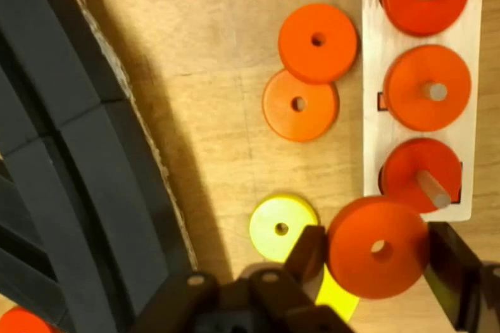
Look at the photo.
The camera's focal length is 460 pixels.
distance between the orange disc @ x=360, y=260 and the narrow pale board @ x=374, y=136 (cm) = 9
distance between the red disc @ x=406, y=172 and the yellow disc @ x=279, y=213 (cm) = 7
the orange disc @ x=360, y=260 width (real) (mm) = 34
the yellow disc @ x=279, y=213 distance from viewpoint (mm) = 243
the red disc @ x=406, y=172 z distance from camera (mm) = 220
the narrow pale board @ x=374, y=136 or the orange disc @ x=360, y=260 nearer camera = orange disc
